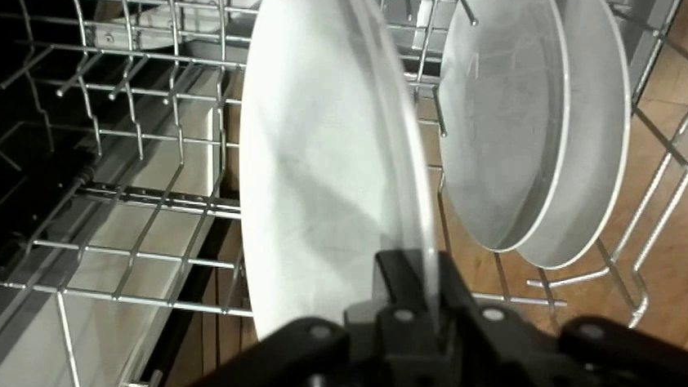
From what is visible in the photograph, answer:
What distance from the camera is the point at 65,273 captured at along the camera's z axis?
48.2cm

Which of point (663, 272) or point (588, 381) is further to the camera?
point (663, 272)

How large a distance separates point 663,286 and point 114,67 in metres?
1.316

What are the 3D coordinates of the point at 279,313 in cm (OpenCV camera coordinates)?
(-2.8, 5.1, 25.3)

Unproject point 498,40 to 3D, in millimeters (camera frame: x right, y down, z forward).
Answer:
(102, -101, 411)

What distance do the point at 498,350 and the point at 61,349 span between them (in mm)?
556

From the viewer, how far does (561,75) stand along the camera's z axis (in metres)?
0.335

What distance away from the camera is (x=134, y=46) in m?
0.546

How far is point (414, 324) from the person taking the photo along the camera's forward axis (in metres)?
0.124

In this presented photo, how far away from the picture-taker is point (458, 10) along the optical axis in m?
0.460

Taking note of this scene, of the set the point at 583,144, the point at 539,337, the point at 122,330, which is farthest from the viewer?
the point at 122,330

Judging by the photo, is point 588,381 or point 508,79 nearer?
point 588,381

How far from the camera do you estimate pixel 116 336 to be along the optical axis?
708mm

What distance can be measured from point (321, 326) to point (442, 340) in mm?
37

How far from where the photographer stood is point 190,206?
54.8 centimetres

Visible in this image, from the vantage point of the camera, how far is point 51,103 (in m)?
0.580

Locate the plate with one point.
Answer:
[322,152]

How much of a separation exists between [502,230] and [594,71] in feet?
0.383
